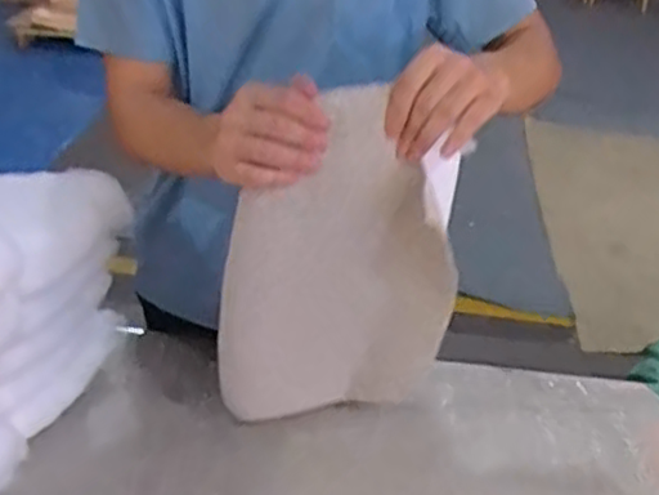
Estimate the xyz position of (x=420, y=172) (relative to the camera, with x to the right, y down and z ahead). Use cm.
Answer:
(8.5, -7.0, 74.7)

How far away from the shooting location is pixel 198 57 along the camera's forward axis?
0.907 meters

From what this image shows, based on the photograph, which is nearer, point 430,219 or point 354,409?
point 430,219

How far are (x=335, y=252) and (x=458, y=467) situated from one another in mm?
340

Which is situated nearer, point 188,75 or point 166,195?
point 188,75

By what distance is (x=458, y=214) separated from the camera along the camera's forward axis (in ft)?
9.574

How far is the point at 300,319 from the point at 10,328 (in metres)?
0.275

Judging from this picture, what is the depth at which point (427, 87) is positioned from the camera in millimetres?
710

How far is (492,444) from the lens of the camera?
3.223 ft

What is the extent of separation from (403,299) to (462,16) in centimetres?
35.7

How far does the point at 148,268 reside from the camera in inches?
44.22

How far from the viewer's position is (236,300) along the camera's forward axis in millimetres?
788

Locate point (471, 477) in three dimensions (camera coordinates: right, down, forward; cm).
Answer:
(16.6, 26.8, 93.5)

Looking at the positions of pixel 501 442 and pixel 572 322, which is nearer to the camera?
pixel 501 442

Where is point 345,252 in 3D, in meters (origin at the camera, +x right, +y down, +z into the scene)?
(0.016, 0.004, 0.777)

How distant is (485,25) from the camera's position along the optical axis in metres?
0.919

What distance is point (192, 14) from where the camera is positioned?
89.8cm

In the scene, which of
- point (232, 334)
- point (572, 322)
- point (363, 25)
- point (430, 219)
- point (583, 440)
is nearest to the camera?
point (430, 219)

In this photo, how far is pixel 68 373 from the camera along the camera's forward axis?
95.9 centimetres

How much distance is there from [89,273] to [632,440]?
27.04 inches

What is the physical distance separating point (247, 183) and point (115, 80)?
0.308 meters

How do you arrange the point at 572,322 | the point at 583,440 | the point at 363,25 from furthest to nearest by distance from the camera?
the point at 572,322, the point at 583,440, the point at 363,25

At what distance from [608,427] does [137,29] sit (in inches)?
29.88
